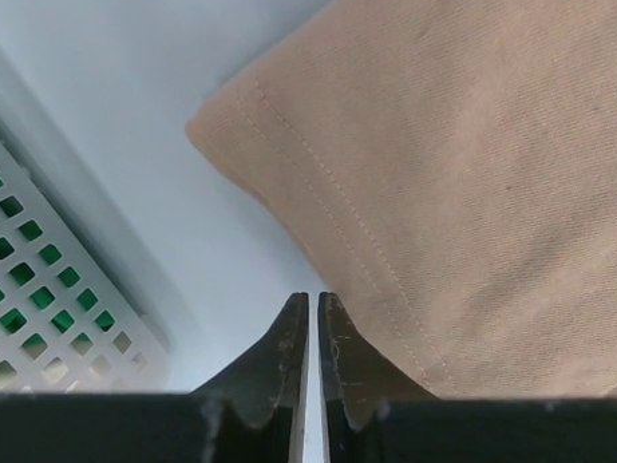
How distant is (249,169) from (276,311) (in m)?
0.060

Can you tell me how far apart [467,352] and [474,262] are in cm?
3.1

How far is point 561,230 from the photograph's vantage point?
0.119 meters

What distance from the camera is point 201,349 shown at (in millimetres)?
214

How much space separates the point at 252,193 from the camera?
0.483 feet

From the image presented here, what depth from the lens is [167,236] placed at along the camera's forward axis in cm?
18.7

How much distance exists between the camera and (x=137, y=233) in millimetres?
194

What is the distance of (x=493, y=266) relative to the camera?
0.430 ft

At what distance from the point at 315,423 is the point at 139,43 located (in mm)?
150

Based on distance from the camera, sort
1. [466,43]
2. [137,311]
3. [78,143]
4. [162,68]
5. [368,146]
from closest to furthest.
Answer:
1. [466,43]
2. [368,146]
3. [162,68]
4. [78,143]
5. [137,311]

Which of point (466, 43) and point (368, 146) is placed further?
point (368, 146)

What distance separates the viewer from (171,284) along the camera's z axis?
7.88 inches

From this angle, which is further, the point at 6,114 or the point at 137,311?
the point at 137,311

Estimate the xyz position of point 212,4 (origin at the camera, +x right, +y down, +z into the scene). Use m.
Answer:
(-0.025, -0.058, 0.135)

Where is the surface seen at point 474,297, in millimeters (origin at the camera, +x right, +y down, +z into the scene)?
(44, 18, 138)

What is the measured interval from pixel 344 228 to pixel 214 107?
0.154 feet

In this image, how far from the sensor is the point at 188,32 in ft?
0.464

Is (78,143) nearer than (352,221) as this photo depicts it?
No

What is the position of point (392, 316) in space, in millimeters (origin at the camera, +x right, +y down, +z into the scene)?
(25, 25, 154)

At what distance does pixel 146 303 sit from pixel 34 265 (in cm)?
4.8

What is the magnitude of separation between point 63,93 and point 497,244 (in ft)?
0.471

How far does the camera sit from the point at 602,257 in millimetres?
118

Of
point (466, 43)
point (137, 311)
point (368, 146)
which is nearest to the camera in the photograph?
point (466, 43)
